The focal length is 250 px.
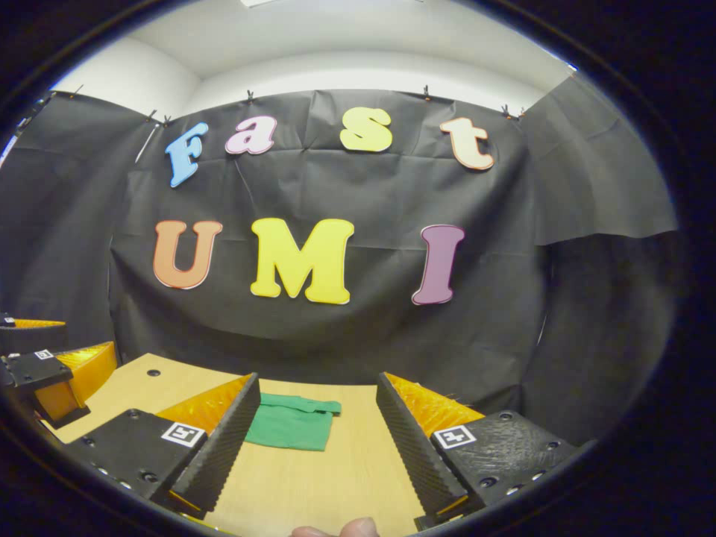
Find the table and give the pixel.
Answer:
[319,477]

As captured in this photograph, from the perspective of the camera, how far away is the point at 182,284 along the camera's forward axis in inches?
28.94

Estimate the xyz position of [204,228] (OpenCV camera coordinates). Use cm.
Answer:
(-56.8, -17.7, 75.6)

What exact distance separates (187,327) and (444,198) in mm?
1127

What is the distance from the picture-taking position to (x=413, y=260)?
78.3 cm

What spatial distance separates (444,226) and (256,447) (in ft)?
2.988

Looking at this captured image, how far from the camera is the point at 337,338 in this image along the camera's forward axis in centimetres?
80.6

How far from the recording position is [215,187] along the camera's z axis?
76.3 cm

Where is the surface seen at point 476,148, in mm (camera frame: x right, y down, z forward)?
(514, -552, 785)

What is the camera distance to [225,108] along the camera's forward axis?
0.771m

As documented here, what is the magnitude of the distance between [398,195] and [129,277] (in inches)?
47.33

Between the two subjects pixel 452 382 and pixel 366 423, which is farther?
pixel 452 382

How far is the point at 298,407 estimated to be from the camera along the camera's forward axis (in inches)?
22.58

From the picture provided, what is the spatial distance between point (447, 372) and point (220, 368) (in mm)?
900

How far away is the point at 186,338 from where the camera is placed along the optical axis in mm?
752

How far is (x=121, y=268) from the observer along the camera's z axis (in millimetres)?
687

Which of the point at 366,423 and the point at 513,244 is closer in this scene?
the point at 366,423

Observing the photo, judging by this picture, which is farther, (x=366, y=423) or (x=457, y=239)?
(x=457, y=239)
